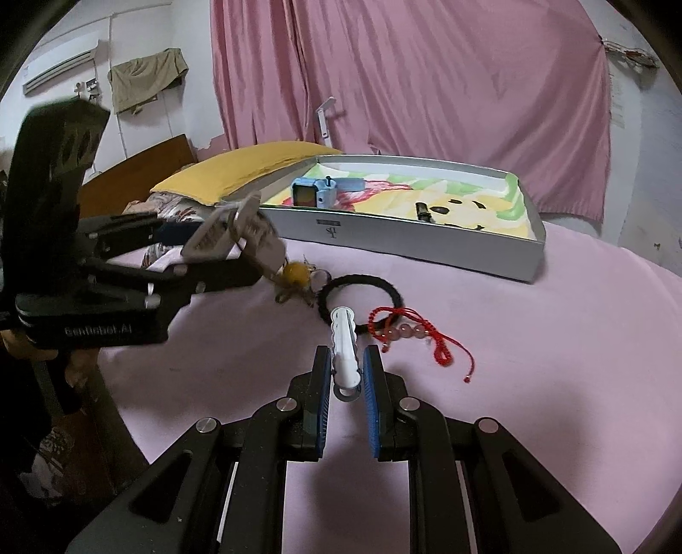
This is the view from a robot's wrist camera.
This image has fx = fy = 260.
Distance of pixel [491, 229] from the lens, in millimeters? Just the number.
237
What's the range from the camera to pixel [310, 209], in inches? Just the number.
8.8
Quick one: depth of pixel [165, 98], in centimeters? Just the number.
160.5
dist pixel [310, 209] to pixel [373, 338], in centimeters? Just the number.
12.9
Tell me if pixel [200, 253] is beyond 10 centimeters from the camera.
yes
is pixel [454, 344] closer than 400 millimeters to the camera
yes
